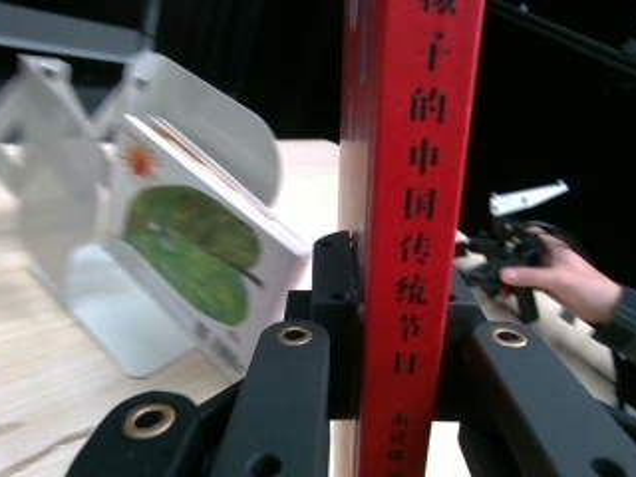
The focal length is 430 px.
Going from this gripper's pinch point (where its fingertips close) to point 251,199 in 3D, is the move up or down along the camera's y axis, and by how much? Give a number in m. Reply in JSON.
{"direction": "up", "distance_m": 0.032}

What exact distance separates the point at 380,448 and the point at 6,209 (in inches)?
16.25

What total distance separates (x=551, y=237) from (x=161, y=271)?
16.58 inches

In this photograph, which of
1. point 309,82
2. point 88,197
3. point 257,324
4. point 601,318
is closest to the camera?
point 88,197

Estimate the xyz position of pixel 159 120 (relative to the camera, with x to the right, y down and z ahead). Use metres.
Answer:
(-0.118, -0.089, 0.327)

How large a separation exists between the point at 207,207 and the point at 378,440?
23.2 centimetres

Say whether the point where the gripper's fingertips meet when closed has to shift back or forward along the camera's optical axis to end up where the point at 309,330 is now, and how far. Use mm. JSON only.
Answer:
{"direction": "back", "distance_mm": 36}

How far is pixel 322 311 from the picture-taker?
81 millimetres

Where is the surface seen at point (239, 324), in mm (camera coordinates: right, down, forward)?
(-53, 59, 297)

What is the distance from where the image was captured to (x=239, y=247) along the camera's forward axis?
0.904ft

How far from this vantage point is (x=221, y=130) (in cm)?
29.6

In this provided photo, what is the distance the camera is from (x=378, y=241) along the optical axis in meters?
0.063

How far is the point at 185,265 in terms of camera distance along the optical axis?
31.3 cm

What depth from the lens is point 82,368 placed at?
0.285 meters

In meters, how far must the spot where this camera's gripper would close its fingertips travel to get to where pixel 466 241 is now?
0.497

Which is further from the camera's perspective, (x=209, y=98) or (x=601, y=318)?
(x=601, y=318)

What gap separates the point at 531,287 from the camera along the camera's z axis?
1.553 feet

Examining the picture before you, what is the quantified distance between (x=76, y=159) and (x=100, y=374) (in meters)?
0.142

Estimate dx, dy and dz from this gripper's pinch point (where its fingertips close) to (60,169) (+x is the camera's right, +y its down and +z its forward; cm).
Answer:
(-16.1, -4.6, 13.7)

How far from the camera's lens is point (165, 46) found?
2272 mm

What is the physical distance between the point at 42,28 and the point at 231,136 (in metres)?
2.105

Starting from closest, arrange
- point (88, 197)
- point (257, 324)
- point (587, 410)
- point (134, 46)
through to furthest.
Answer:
point (587, 410) → point (88, 197) → point (257, 324) → point (134, 46)

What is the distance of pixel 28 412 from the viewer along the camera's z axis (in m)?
0.251

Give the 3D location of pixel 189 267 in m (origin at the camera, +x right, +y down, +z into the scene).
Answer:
(-0.091, 0.021, 0.311)

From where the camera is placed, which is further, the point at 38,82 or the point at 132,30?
the point at 132,30

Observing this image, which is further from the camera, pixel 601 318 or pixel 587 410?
pixel 601 318

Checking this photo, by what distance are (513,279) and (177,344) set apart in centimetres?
35.9
